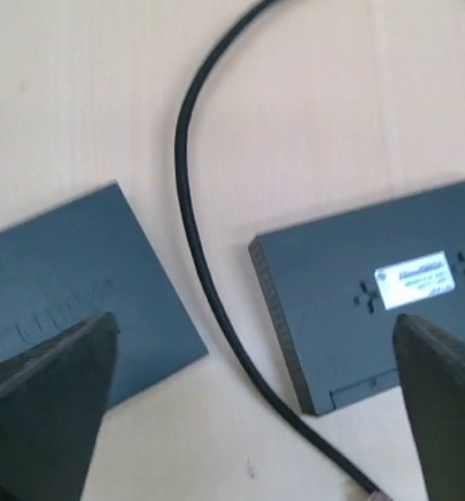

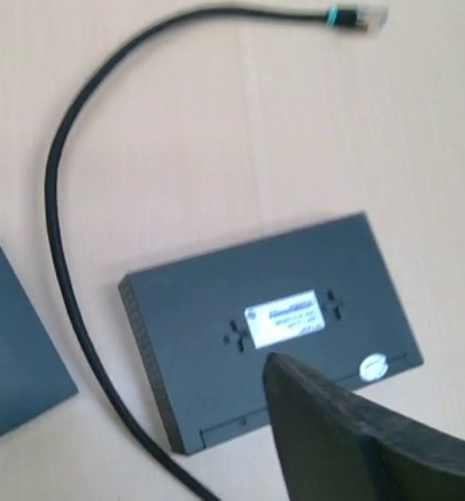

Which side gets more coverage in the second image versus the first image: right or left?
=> right
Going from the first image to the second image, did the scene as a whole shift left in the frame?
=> yes
